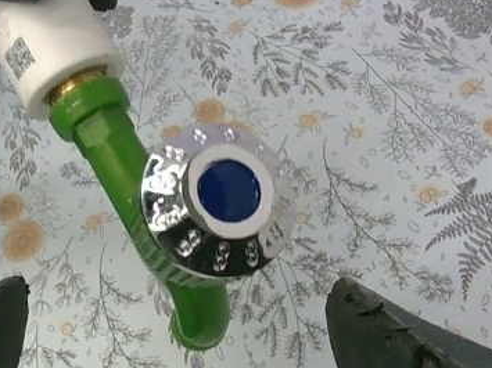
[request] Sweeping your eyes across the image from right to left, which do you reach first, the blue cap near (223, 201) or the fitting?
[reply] the blue cap
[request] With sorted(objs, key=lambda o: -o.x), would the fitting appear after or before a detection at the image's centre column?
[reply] after
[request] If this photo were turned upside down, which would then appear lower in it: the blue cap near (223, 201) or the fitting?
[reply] the fitting
